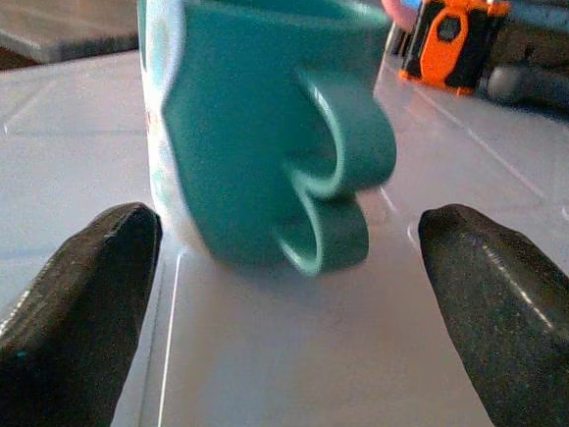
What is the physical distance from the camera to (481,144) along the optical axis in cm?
28.7

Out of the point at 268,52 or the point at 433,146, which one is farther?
the point at 433,146

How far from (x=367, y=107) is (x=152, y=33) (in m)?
0.06

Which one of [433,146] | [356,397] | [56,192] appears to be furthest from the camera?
[433,146]

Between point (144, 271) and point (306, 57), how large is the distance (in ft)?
0.20

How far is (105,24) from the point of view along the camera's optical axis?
1.386 ft

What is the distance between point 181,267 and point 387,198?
0.375 feet

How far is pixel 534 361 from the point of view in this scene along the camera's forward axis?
0.06 metres

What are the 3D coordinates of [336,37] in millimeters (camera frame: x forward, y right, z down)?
(95, 13, -43)

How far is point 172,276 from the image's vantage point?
138 millimetres

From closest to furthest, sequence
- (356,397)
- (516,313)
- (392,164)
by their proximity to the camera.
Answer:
(516,313), (392,164), (356,397)

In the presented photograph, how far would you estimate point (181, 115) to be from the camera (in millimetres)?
103

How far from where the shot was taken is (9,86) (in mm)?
256

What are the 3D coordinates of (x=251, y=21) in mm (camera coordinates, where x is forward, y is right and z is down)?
(87, -7, -44)

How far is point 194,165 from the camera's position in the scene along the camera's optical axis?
0.366 ft

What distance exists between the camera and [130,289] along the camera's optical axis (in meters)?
0.08

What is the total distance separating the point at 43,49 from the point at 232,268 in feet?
1.10

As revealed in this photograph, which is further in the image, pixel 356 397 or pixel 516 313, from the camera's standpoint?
pixel 356 397

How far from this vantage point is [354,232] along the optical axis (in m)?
0.10

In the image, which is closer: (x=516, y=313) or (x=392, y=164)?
(x=516, y=313)

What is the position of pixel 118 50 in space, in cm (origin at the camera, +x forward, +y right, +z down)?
(40.8, -17.6, -17.2)
